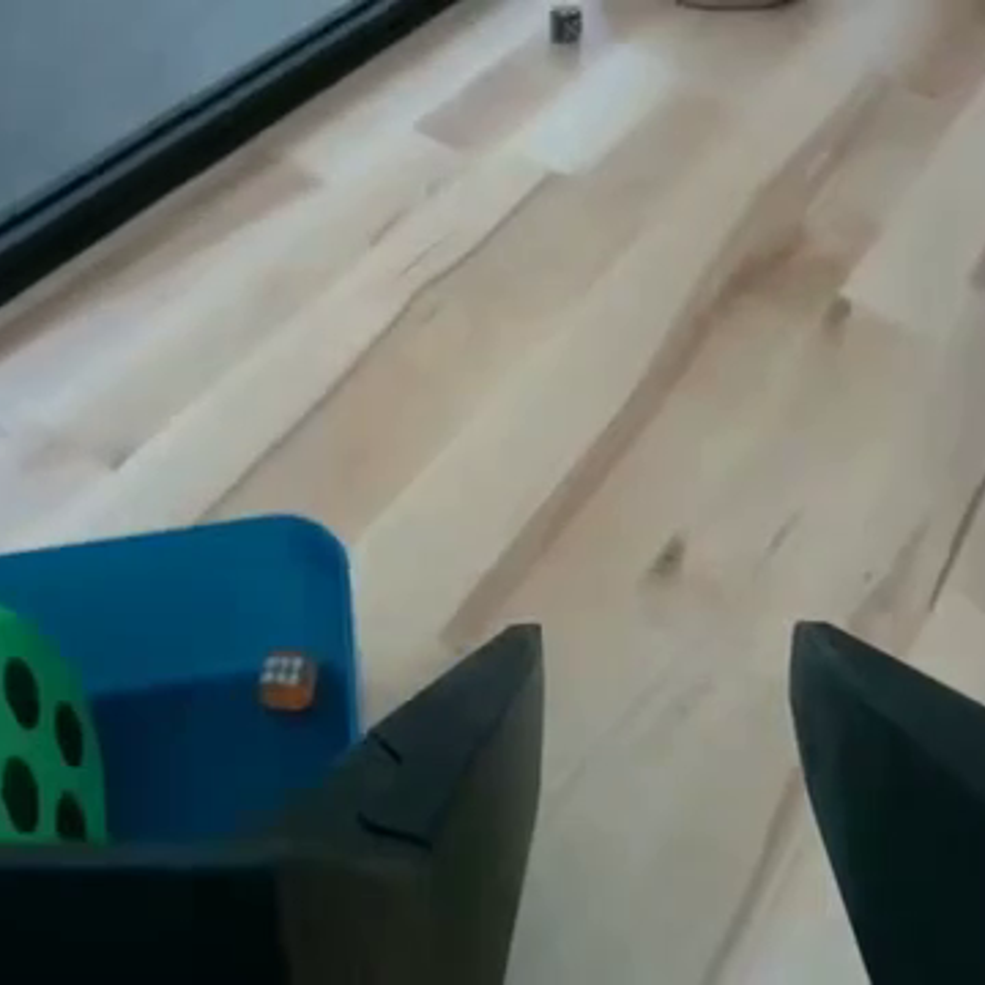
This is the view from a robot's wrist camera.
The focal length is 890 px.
Query: The small orange die at [291, 671] closer than 0.13 m to the fingertips? True or false?
Result: False.
